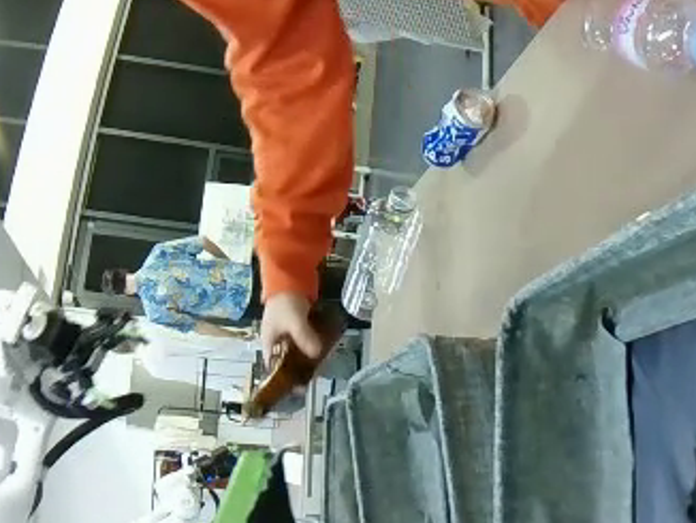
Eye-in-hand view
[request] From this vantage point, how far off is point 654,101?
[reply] 1.7 ft
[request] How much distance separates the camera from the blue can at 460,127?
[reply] 2.8 ft
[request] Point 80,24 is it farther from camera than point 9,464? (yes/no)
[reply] yes
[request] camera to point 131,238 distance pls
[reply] 20.6 ft
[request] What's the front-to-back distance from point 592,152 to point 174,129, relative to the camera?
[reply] 19.4 ft
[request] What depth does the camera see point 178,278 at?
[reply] 14.8 ft
